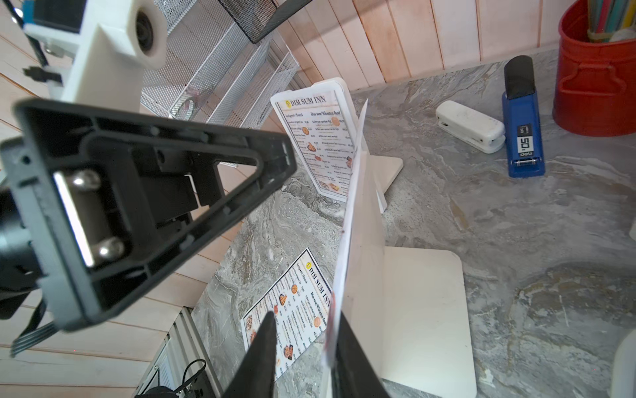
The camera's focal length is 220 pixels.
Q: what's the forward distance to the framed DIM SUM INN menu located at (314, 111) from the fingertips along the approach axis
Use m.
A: 0.279 metres
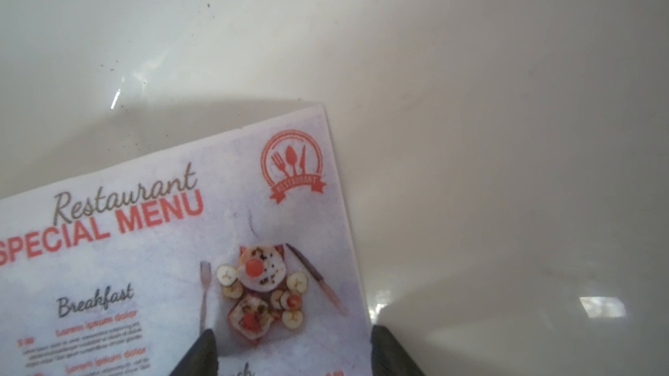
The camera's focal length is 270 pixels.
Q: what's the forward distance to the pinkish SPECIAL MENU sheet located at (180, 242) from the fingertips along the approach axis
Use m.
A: 0.013 metres
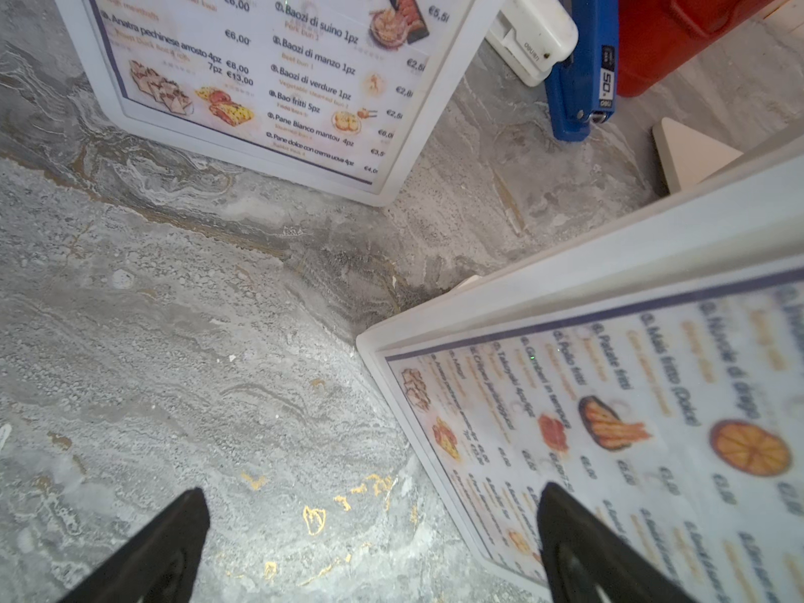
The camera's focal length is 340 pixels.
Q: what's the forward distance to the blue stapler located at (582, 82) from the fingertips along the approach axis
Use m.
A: 0.234 metres
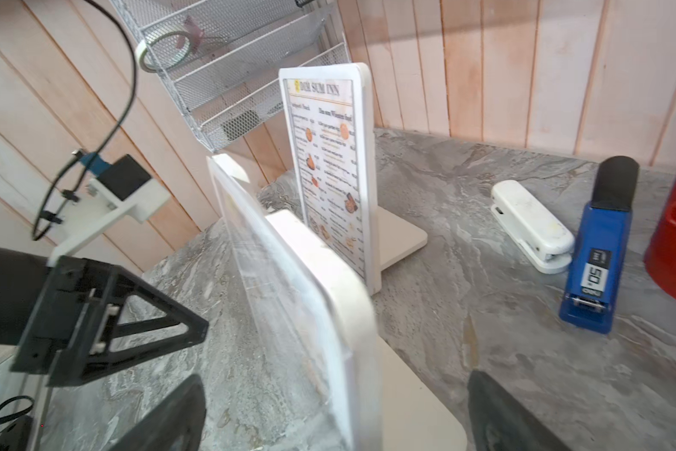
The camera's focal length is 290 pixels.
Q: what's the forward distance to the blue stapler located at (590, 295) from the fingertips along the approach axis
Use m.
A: 0.112 metres
